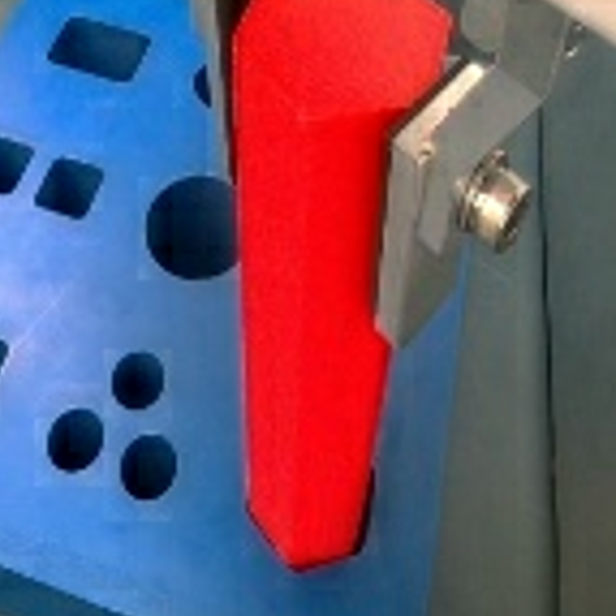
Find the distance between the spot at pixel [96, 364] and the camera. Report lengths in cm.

24.1 cm

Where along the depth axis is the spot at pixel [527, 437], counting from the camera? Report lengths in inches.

11.8 in

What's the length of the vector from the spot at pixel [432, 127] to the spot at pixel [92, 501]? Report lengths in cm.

15.5 cm

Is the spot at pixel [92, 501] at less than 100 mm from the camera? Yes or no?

no

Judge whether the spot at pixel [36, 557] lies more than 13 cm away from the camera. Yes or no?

yes

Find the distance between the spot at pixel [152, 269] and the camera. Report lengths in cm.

26.3 cm

